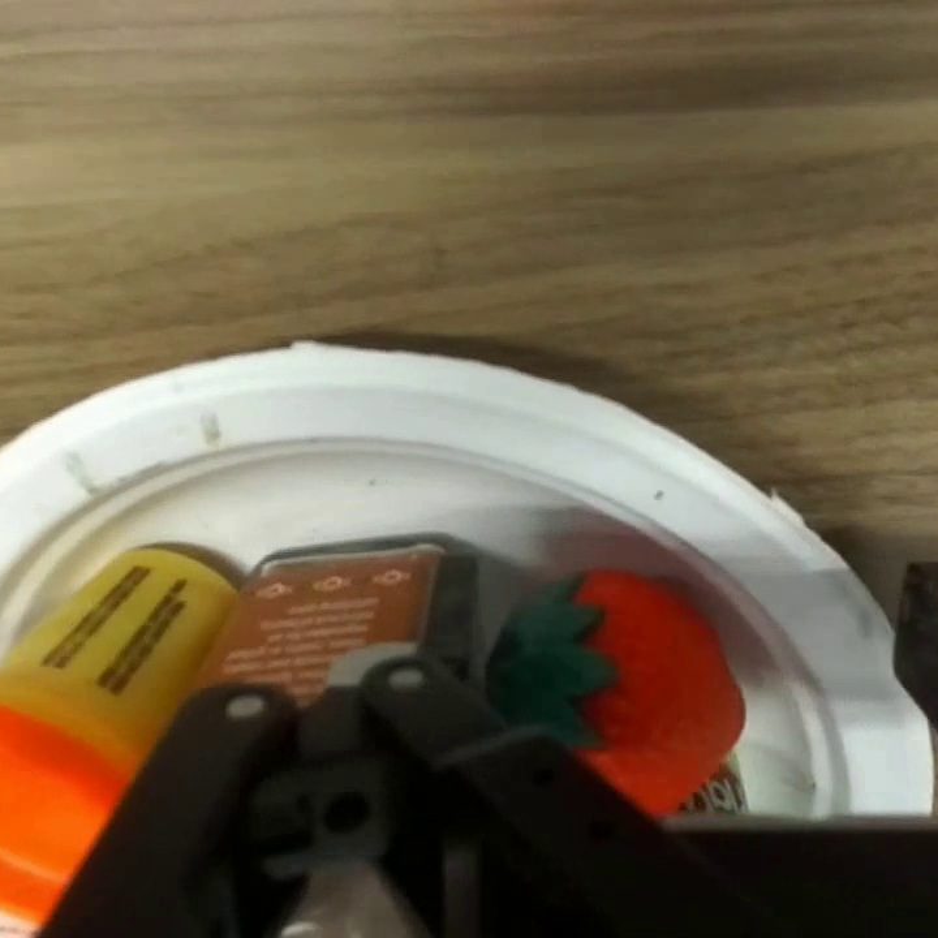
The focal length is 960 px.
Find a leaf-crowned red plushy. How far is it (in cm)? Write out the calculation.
Position in the image: (606, 662)
Edges: (518, 607), (730, 747)
Size in pixels = √((730 - 518)² + (747 - 607)²) = 254 px
Real size ≈ 4.5 cm
Depth = focal length · real size / size in pixels = 960 · 4.5 / 254 = 17.0 cm
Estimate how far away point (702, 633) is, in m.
0.170
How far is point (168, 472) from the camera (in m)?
0.165
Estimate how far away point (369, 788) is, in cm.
11.3
